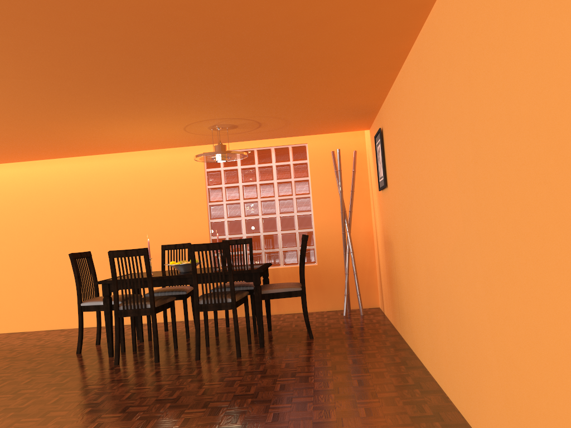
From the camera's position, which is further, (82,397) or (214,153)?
(214,153)

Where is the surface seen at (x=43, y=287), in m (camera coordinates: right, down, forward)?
(-2.54, 0.77, 5.20)

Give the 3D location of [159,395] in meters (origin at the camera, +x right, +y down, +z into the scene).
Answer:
(-0.68, 0.99, 2.69)

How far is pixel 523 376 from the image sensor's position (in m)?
1.40

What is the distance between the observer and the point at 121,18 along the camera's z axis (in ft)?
6.30

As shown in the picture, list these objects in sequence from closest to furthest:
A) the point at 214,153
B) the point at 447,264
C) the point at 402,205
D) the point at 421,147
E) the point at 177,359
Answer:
the point at 447,264 < the point at 421,147 < the point at 402,205 < the point at 177,359 < the point at 214,153

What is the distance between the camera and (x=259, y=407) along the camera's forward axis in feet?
7.87

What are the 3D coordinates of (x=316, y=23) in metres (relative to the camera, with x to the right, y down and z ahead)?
(0.13, -0.81, 2.11)

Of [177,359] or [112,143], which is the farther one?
[112,143]

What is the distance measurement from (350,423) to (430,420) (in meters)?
0.33

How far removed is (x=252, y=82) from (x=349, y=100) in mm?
879

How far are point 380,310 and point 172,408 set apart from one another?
8.98ft

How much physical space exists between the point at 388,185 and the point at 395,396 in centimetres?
172

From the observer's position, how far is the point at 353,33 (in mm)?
2255

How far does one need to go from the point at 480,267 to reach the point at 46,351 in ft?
12.2

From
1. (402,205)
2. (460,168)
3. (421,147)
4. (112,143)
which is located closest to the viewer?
(460,168)

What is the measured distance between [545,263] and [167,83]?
220 cm

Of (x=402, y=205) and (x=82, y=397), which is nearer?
(x=82, y=397)

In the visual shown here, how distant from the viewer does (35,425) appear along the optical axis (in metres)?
2.39

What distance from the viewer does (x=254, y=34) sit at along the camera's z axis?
7.15 feet

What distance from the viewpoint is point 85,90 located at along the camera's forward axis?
9.05 feet

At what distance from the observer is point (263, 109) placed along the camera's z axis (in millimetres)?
3515

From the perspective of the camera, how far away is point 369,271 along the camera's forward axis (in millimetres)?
4973
